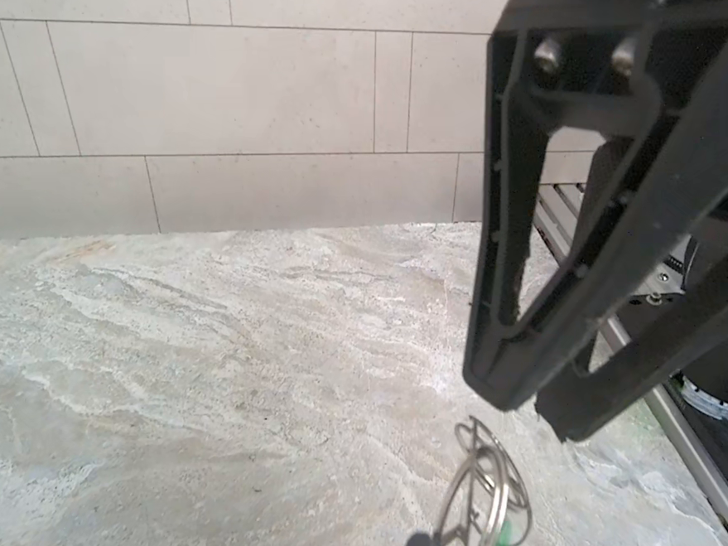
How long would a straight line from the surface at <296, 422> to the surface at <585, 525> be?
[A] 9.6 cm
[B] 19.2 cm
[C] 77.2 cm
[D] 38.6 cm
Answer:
B
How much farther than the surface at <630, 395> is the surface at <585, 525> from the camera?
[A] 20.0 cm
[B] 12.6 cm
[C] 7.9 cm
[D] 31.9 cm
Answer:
A
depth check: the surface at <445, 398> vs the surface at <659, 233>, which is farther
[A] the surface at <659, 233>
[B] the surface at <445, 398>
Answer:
B
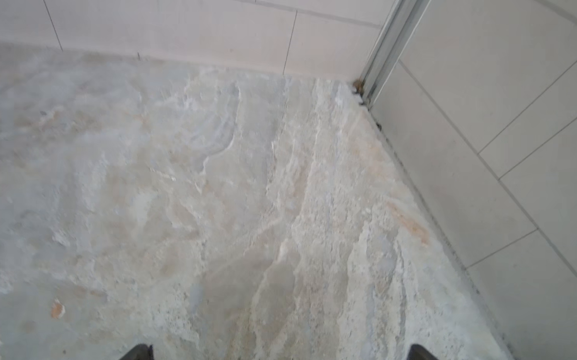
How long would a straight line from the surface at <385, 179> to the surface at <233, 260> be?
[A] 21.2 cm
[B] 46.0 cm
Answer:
A
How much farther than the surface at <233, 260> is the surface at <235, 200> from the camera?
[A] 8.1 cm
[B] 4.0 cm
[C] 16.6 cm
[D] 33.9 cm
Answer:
B
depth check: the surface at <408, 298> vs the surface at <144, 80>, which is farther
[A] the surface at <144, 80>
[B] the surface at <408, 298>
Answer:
A
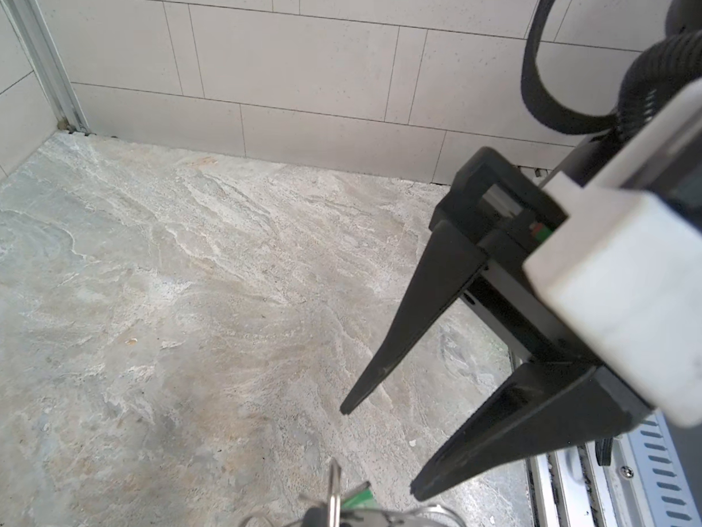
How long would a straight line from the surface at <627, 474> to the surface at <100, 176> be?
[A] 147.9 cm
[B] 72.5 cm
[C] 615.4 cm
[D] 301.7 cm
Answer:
B
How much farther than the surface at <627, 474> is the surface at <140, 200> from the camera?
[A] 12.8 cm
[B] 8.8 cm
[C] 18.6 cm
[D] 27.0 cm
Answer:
C
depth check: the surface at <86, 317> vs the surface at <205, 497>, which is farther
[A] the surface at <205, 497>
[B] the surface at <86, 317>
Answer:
B
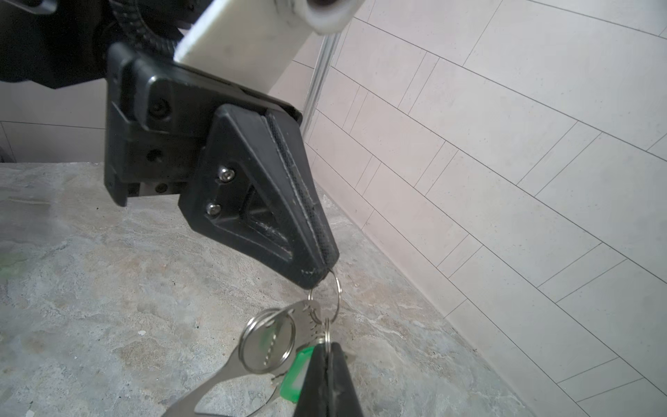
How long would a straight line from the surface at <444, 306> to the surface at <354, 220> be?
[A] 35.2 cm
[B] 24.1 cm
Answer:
A
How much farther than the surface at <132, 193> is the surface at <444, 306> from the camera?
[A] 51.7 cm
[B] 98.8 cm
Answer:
A
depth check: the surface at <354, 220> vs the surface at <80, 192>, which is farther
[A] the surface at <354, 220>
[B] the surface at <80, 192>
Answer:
A
